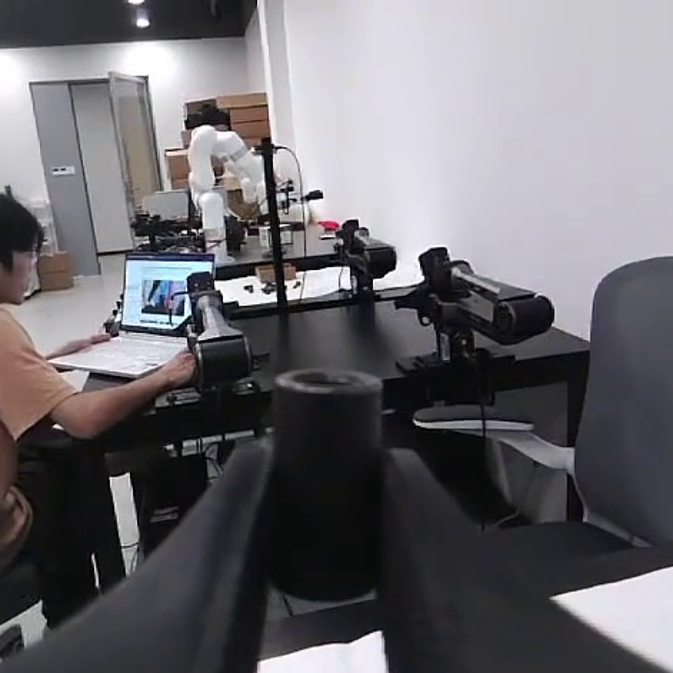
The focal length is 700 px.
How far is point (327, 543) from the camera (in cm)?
11.0
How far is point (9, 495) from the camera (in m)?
1.50
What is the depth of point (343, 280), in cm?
244.3
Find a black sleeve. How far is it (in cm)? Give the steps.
Location: (326, 430)
Endpoints: (321, 601), (329, 371)
Size in pixels = sqrt((329 - 321)^2 + (601 - 371)^2) = 230 px
Physical size: about 3.6 cm
Depth = focal length * physical size / size in pixels = 700 * 3.6 / 230 = 11.0 cm
